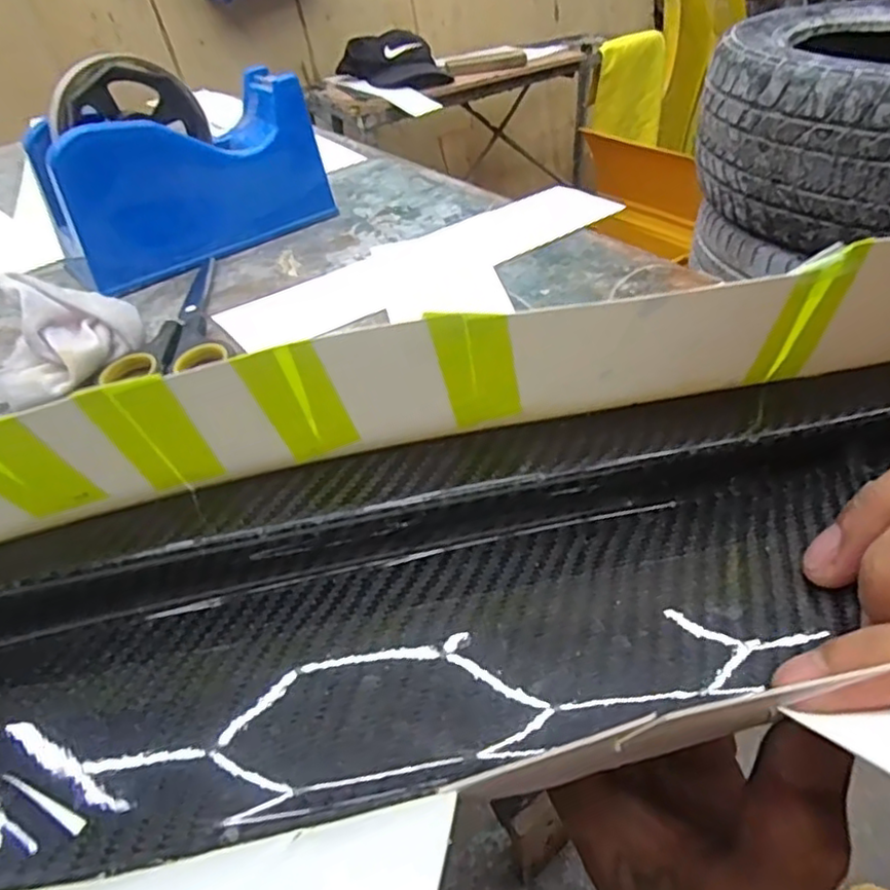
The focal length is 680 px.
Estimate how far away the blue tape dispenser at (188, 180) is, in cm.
39.9
